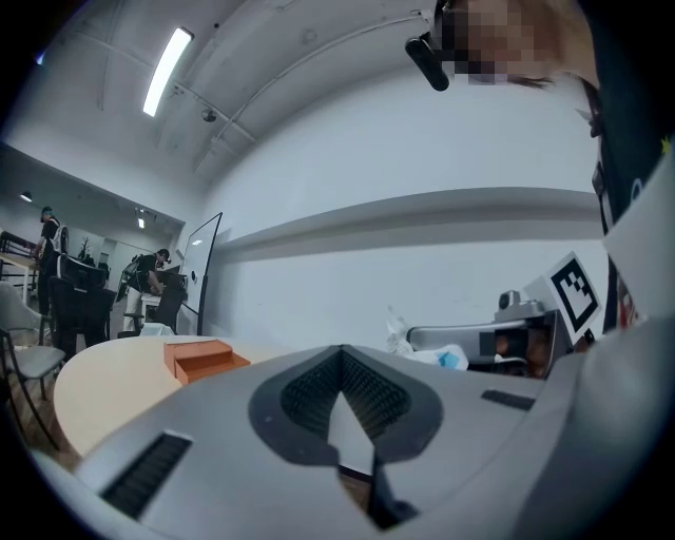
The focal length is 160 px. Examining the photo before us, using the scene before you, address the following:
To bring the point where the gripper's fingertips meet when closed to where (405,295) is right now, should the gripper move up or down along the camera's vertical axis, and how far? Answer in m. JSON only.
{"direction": "down", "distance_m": 0.059}

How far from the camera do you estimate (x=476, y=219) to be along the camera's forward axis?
1.821ft

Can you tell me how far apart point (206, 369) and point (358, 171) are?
3.490 feet

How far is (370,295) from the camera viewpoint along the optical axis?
2.349ft

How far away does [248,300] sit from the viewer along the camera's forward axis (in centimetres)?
115.7

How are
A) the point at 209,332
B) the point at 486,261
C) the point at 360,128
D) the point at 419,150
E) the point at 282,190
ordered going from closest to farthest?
the point at 486,261, the point at 419,150, the point at 360,128, the point at 282,190, the point at 209,332

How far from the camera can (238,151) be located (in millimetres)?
1867

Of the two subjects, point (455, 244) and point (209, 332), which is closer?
point (455, 244)

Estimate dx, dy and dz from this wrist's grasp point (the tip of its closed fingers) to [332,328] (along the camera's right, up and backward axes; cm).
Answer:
(-3.9, -24.2, -65.5)

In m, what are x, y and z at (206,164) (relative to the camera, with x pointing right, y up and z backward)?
(-2.342, 1.866, -2.013)

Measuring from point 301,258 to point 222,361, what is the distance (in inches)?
26.75

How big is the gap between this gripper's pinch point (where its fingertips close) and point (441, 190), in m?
0.648

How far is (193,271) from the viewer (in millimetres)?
1174

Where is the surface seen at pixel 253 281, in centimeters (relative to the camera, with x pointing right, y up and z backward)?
(-67.6, -9.3, -117.3)

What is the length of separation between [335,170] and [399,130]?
412 mm

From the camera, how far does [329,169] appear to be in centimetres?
81.3

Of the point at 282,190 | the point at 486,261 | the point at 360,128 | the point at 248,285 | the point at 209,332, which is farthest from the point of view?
the point at 209,332

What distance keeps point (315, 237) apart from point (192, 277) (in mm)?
1256

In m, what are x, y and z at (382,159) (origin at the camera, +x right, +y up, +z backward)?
(0.207, 0.525, -0.659)

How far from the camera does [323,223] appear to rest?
0.855 meters

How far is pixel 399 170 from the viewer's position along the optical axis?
60.5 cm

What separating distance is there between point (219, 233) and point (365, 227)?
1505 millimetres

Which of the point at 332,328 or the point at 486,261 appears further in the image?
the point at 332,328

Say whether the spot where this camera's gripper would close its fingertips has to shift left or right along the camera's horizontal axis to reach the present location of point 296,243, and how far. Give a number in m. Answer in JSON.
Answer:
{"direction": "left", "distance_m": 0.285}

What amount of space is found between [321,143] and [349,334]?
3.976 feet

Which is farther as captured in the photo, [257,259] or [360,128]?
[257,259]

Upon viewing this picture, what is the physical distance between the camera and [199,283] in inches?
42.58
